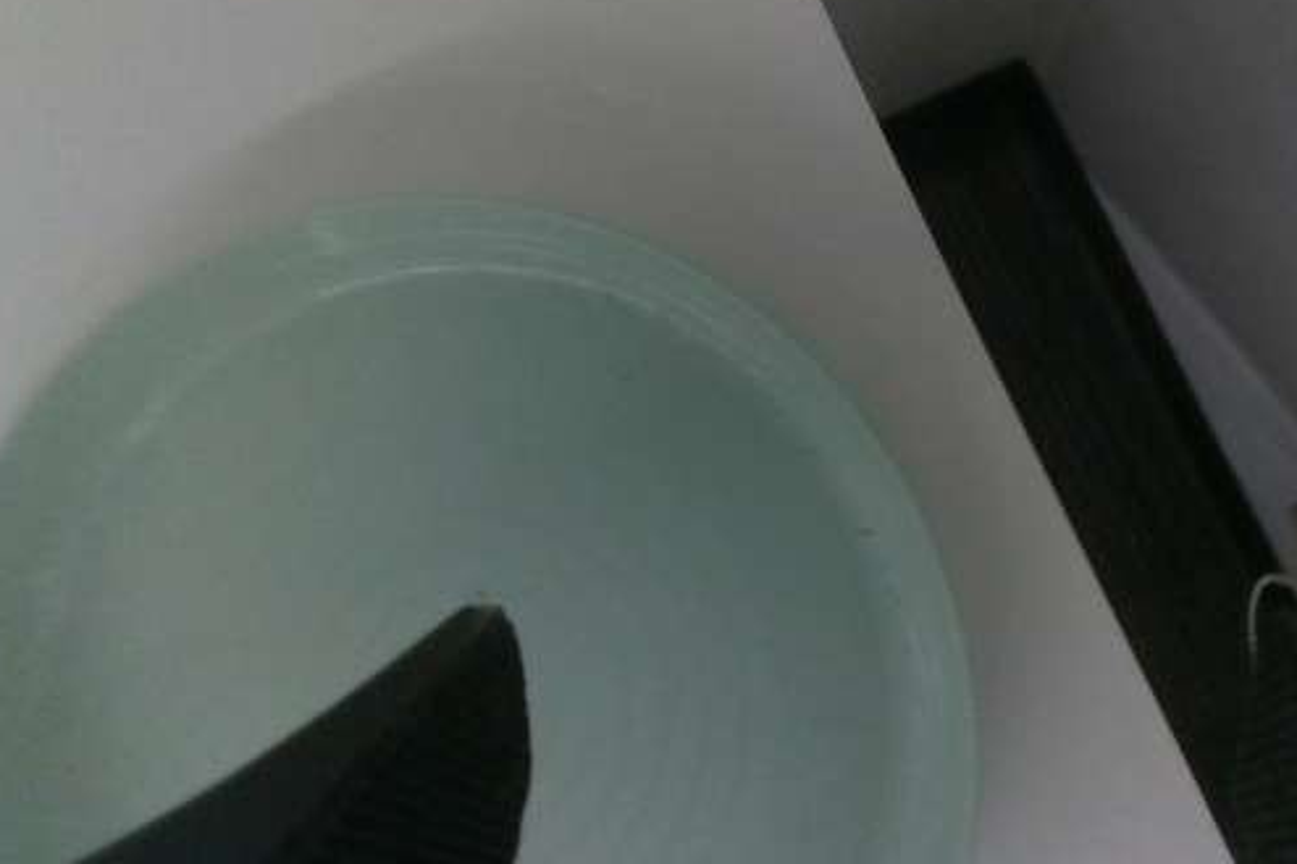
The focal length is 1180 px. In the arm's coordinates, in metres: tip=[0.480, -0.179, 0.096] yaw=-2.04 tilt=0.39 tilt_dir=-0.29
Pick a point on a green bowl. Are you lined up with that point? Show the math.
Green bowl: pixel (476, 550)
Spot straight below the gripper: (887, 591)
Gap right in the image ≈ -0.076 m
Gap up in the image ≈ 0.006 m
Image right, in the arm's axes = (cos(yaw), sin(yaw)) = (cos(-2.04), sin(-2.04)) = (-0.452, -0.892)
Image up, in the arm's axes = (-sin(yaw), cos(yaw)) = (0.892, -0.452)
Move = gap right × image right + gap up × image up = -0.076 × (-0.452, -0.892) + 0.006 × (0.892, -0.452) = (0.040, 0.065) m
Target = tip + move = (0.480, -0.179) + (0.040, 0.065) = (0.520, -0.114) m
Length of the move = √(0.040² + 0.065²) = 0.076 m
Lined up (within 0.02 m)? 0.076 ≥ 0.02, so no
